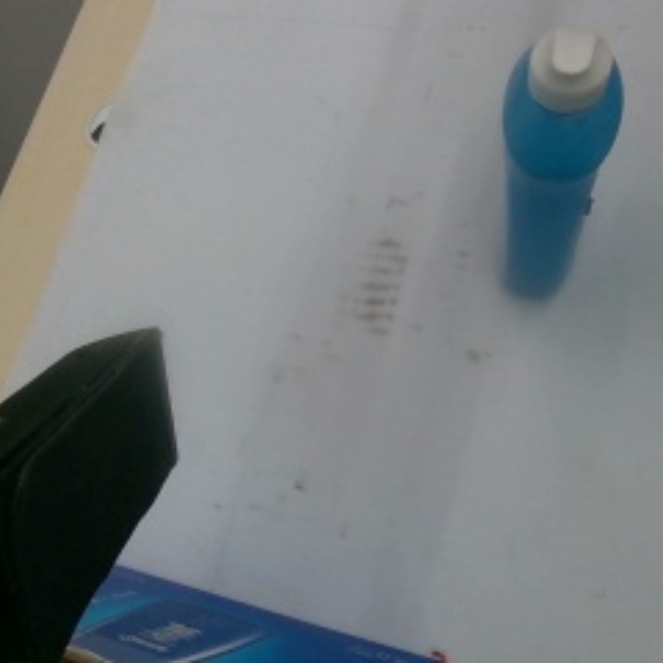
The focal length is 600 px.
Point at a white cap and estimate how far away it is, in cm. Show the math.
Position in the image: (570, 62)
Opposite edges: (529, 70), (609, 70)
Apparent span = 609 - 529 = 80 px
Real span: about 3.1 cm
Depth = focal length * real span / apparent span = 600 * 3.1 / 80 = 23.2 cm
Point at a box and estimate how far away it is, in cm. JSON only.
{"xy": [150, 622], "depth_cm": 28.6}
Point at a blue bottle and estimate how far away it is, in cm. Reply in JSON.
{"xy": [562, 103], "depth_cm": 24.3}
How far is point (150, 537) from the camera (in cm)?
40.2
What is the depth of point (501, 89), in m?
0.460
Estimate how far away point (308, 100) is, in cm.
48.3
